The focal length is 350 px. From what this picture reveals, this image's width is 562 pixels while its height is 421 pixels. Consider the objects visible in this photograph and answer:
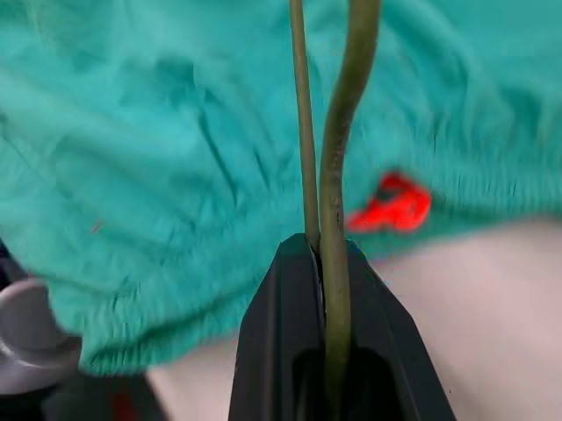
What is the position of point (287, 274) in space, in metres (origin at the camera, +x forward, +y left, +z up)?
(0.071, -0.002, -0.013)

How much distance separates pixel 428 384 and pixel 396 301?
16mm

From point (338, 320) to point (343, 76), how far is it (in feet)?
0.141

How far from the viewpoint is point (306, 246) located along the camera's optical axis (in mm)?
79

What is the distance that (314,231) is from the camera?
83mm

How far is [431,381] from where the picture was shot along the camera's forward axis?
0.056 m

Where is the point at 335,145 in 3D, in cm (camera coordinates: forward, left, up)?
(6.6, -1.1, 1.3)

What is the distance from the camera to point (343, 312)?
6.2 cm

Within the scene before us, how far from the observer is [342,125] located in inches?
2.53

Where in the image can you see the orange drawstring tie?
(395,204)

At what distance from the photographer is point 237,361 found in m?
0.061

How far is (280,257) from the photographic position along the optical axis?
76mm

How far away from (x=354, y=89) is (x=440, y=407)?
0.054 m

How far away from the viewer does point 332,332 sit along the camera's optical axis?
2.40 inches
